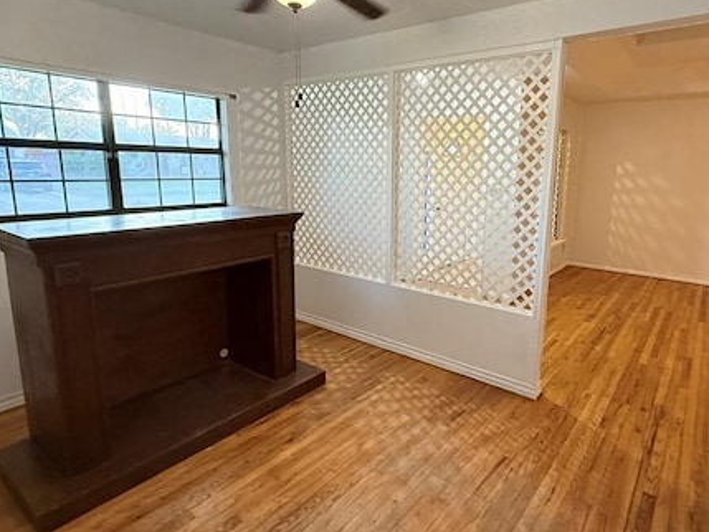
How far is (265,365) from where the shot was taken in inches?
109

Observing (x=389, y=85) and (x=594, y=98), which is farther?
(x=594, y=98)

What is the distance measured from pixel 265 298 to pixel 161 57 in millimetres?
1907

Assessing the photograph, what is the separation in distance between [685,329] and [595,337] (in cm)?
92

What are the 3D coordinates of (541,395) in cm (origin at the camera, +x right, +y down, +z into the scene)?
(121, 83, 253)

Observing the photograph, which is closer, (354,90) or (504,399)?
(504,399)

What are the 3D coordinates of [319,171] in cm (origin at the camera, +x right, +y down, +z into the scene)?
(-27, -85, 368)

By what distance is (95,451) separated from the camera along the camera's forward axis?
80.7 inches

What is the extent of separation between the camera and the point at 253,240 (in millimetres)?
2433

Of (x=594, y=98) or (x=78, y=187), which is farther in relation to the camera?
(x=594, y=98)

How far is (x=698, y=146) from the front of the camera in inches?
174

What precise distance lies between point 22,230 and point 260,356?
4.44 ft

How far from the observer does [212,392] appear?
261cm

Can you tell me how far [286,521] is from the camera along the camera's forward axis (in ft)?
5.92

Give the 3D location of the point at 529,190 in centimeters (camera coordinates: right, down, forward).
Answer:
(111, -48, 242)

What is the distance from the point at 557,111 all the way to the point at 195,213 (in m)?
2.16

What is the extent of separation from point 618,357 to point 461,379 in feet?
4.21

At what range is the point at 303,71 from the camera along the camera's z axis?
356 cm

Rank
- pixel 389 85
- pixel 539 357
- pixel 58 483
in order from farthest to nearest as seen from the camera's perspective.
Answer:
pixel 389 85 → pixel 539 357 → pixel 58 483

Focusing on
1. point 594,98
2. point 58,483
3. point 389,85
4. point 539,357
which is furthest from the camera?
point 594,98

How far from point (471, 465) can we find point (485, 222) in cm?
151

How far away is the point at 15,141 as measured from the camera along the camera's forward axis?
271 centimetres

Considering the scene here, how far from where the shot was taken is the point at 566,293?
14.8 ft
